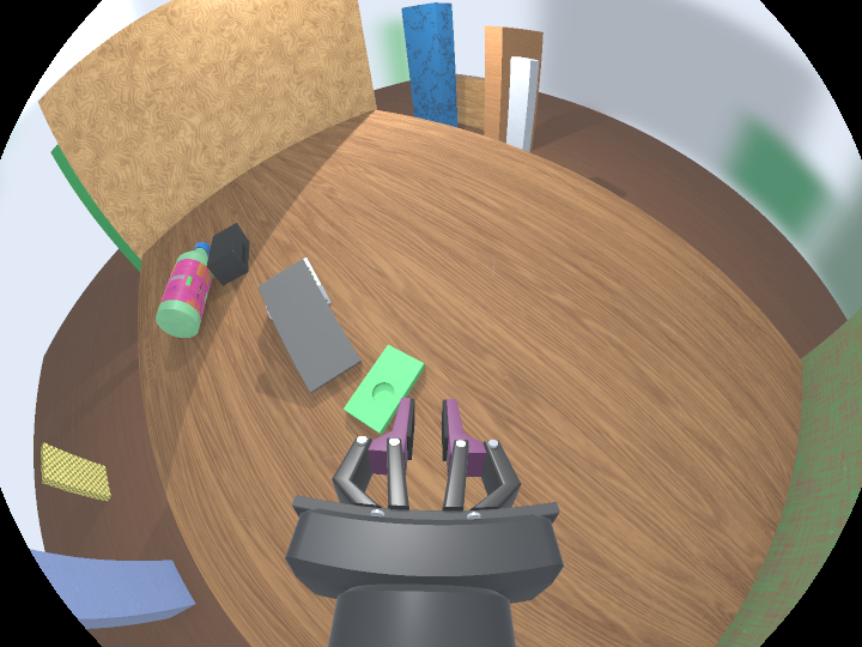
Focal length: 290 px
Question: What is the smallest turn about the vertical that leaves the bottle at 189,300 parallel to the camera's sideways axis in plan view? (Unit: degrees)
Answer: 76°

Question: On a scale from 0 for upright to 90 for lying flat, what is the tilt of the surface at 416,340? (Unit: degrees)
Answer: 90°

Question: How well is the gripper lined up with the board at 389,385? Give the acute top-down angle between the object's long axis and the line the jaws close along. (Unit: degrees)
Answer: 61°

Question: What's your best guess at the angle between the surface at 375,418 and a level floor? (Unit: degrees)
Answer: 0°

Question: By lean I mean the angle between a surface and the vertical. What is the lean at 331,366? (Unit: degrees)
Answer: 69°

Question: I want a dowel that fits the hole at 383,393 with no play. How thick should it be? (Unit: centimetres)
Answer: 2.1 cm

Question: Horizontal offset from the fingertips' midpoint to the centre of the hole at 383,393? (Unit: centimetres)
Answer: 6.0 cm

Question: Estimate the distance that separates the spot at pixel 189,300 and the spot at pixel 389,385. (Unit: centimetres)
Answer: 30.0 cm

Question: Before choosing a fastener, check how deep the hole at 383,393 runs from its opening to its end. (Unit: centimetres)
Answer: 0.4 cm

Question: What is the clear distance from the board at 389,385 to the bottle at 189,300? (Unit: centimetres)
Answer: 25.3 cm

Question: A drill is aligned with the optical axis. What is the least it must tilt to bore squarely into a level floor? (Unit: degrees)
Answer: 32°

